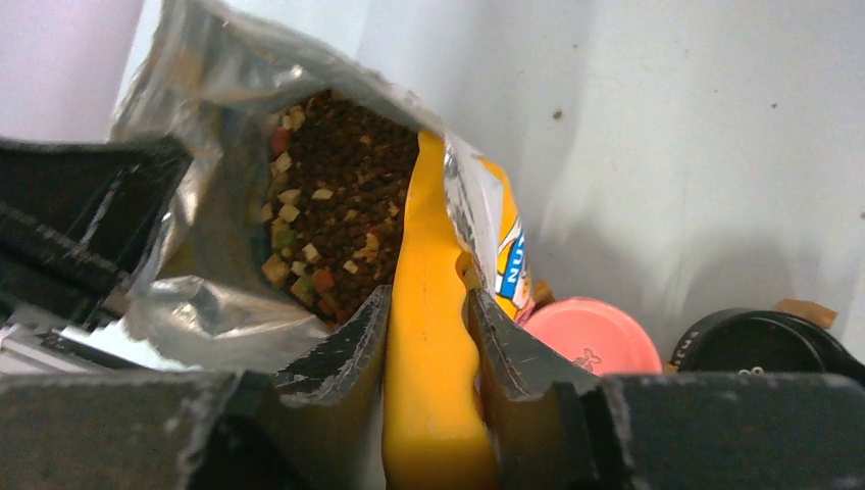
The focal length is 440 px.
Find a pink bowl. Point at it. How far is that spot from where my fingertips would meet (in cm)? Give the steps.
Where the fingertips would meet: at (434, 297), depth: about 14.9 cm
Pink bowl: at (580, 326), depth: about 39.1 cm
Forward = object depth - fingertip depth = 39.1 - 14.9 = 24.2 cm
Right of the fingertips: about 13.0 cm
Down from the fingertips: about 5.4 cm
Straight-line distance = sqrt(forward^2 + right^2 + down^2) = sqrt(24.2^2 + 13.0^2 + 5.4^2) = 28.0 cm
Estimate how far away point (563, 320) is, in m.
0.389
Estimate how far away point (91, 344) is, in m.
0.527
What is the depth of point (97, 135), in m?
0.565
